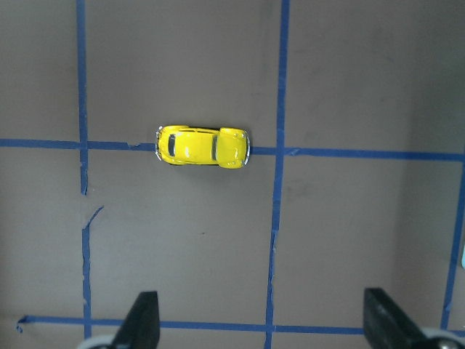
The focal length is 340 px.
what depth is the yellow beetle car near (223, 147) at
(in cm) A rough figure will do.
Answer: It's roughly 40 centimetres from the lens.
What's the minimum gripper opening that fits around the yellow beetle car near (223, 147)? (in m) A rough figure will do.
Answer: I'd say 0.04 metres.
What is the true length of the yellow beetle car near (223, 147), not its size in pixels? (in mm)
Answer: My estimate is 116 millimetres.
